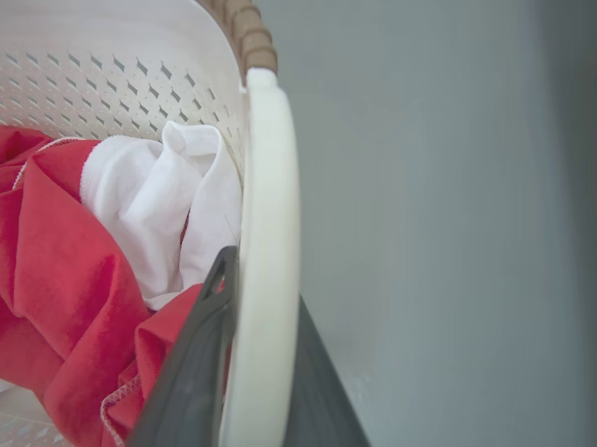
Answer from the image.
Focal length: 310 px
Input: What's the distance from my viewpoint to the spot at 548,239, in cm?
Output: Roughly 20.1 cm.
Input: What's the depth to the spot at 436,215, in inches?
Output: Roughly 8.1 in.
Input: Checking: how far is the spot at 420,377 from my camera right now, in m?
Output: Roughly 0.177 m.
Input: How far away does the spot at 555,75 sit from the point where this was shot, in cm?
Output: Roughly 23.3 cm.
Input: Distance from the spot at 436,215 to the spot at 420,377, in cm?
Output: Roughly 9.9 cm.
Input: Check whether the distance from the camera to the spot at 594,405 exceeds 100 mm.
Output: Yes.
